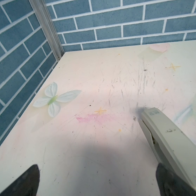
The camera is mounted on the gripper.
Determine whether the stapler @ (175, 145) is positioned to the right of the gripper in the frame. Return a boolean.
true
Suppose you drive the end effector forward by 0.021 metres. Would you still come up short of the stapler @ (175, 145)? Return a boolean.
true
